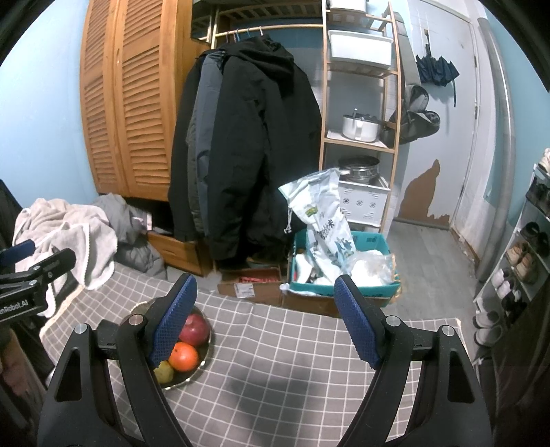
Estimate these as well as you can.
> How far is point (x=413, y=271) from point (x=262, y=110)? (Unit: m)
1.21
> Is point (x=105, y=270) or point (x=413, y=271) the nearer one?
point (x=105, y=270)
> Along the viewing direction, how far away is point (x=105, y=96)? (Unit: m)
0.65
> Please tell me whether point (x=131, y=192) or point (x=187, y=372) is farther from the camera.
point (x=131, y=192)
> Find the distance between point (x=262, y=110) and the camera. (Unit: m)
0.59
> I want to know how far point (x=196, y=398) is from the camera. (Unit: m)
0.29
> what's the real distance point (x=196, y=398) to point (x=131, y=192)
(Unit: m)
0.95
